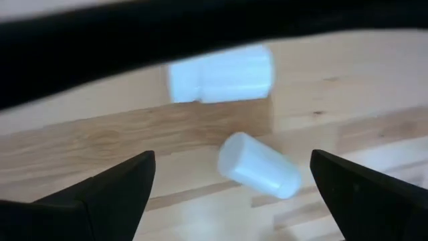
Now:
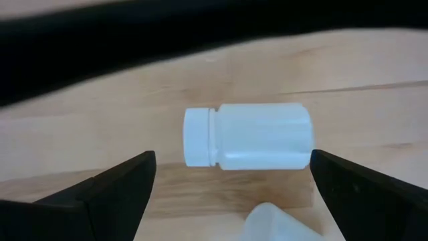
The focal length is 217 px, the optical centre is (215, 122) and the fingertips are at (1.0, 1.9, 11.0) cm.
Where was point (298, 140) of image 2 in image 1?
[260, 75]
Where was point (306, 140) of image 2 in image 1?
[265, 73]
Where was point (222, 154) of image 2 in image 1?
[202, 89]
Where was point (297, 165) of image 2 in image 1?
[259, 94]
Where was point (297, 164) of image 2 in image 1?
[259, 93]
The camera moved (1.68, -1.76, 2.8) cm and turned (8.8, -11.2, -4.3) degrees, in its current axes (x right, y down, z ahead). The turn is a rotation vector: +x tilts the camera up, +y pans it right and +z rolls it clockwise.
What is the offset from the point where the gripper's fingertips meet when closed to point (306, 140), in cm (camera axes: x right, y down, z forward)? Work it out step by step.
Same point in image 1: (265, 73)
Lens distortion: small
Corrected for the turn = (265, 73) rotated by (-8.8, 11.2, 4.3) degrees = (313, 111)
Shift in y = 111 - 140 = -29 px
Pixels from centre = 111 - 122 = -11 px
Depth = (focal length * move down - pixels from centre * move ahead) / shift = (217 * (-1.76) - (-11) * 2.8) / (-29) = (-381.92 - (-30.8)) / (-29) = -351.12 / (-29) = 12.1 cm
Right of the camera = (x - centre x) * depth / focal length = (306 - 215) * 12.1 / 217 = 5.1 cm
Down from the camera = (y - centre y) * depth / focal length = (140 - 122) * 12.1 / 217 = 1.0 cm
From the fingertips = (right, down, depth) - fingertips = (5.1, 1.0, 12.1) - (1.0, 1.9, 11.0) = (4.1, -0.9, 1.1) cm
Would closing now pinch that exact spot? maybe
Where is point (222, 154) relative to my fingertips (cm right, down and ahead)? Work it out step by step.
Same point in image 1: (202, 89)
Lens distortion: small
Corrected for the turn = (202, 89) rotated by (-8.8, 11.2, 4.3) degrees = (246, 123)
Shift in y = 123 - 154 = -31 px
Pixels from centre = 123 - 122 = 1 px
Depth = (focal length * move down - pixels from centre * move ahead) / shift = (217 * (-1.76) - 1 * 2.8) / (-31) = (-381.92 - 2.8) / (-31) = -384.72 / (-31) = 12.4 cm
Right of the camera = (x - centre x) * depth / focal length = (222 - 215) * 12.4 / 217 = 0.4 cm
Down from the camera = (y - centre y) * depth / focal length = (154 - 122) * 12.4 / 217 = 1.8 cm
From the fingertips = (right, down, depth) - fingertips = (0.4, 1.8, 12.4) - (1.0, 1.9, 11.0) = (-0.6, -0.1, 1.4) cm
Would closing now pinch that exact spot? maybe
